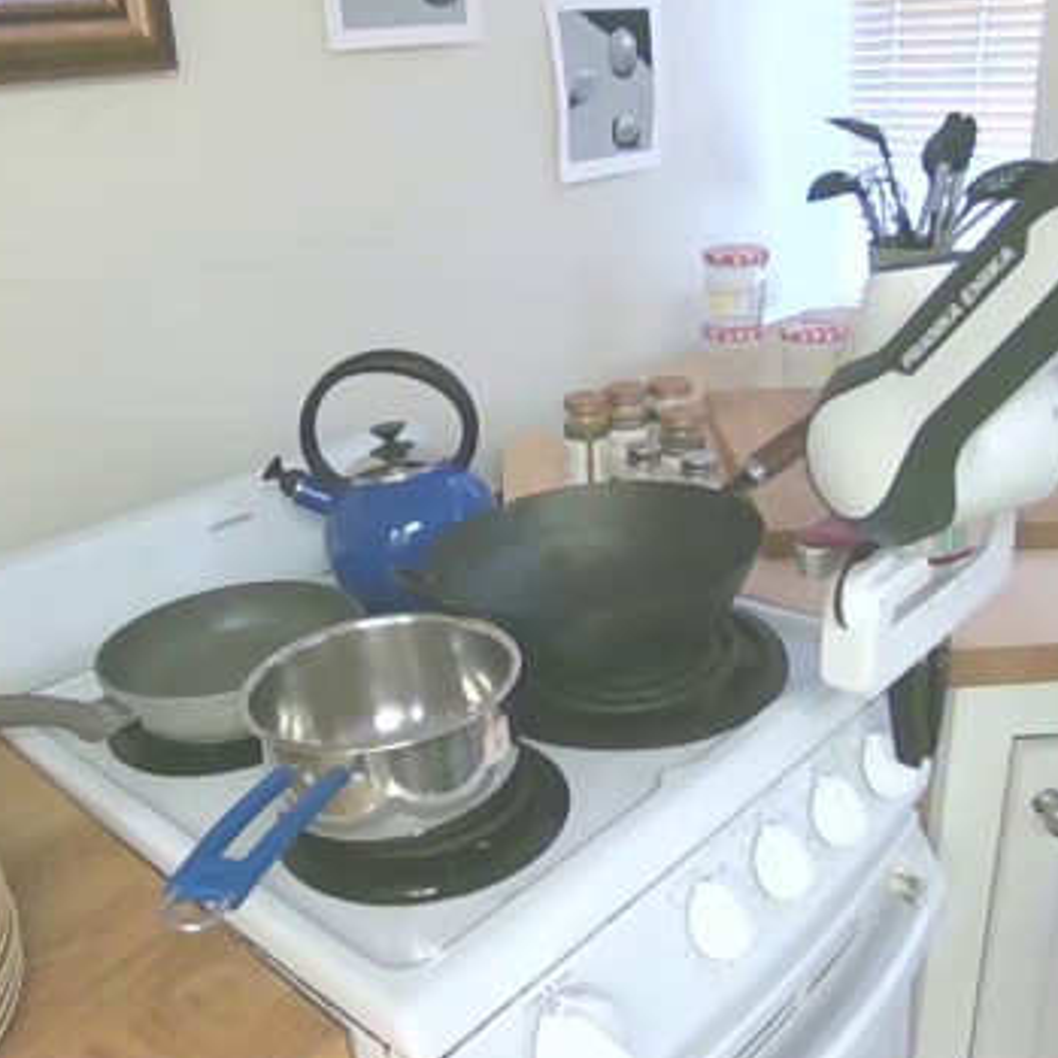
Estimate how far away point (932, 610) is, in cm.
76.6
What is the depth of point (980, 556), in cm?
80.7
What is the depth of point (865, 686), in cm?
72.5
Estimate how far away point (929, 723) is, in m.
0.812
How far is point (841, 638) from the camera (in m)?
0.725
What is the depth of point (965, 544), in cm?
73.2
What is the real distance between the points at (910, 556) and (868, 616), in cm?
5.8
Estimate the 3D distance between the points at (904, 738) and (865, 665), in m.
0.138
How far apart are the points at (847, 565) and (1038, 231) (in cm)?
25.8
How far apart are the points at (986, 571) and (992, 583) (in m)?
0.016
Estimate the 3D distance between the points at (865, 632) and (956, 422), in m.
0.193
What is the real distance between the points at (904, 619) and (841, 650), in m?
0.049
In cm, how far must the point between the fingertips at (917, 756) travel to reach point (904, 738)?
2.2
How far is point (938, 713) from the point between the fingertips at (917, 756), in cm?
3.7
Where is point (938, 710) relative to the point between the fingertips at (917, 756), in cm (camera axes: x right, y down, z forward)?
0.8, -3.5, -1.7
